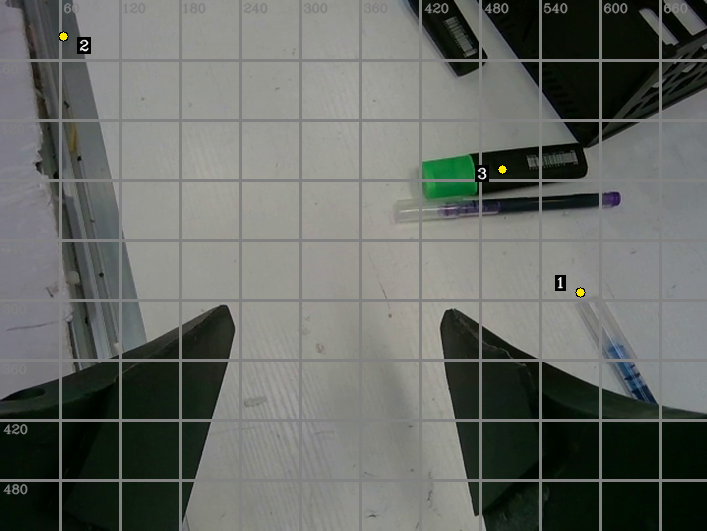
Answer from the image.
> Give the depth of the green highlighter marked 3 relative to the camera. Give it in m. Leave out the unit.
0.274
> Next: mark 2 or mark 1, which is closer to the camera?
mark 1
